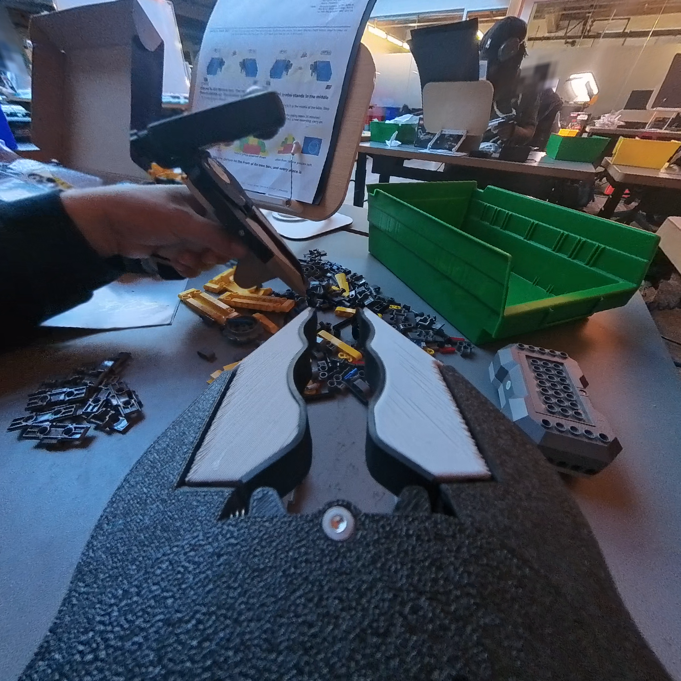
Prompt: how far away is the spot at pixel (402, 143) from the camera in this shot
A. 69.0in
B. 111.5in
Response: A

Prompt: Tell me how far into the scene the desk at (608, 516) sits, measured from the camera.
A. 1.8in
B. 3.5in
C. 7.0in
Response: C

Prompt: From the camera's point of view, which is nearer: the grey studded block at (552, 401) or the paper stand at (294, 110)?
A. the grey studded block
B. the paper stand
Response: A

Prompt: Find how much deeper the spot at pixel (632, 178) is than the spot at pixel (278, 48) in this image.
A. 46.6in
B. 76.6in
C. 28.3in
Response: C

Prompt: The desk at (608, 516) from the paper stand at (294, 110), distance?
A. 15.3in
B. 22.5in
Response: B

